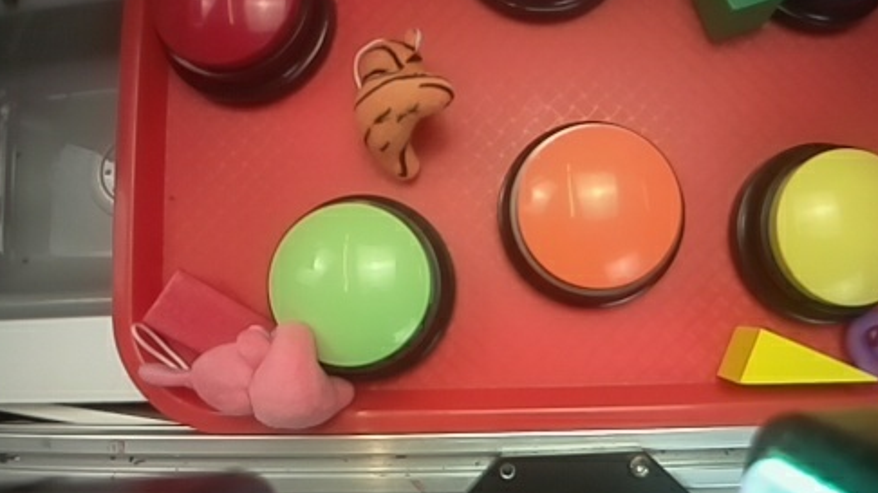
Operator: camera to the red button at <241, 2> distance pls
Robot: Along the camera's viewing axis, the red button at <241, 2> is 25.8 centimeters out.
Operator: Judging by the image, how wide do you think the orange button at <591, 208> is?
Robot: Side to side, the width of the orange button at <591, 208> is about 7.9 centimeters.
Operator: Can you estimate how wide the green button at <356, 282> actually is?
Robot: To fit around the green button at <356, 282>, the fingers should spread 7.1 centimeters.
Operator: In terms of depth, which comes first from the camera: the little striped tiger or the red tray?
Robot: The little striped tiger and the red tray differ in depth, and the closer of them is the little striped tiger.
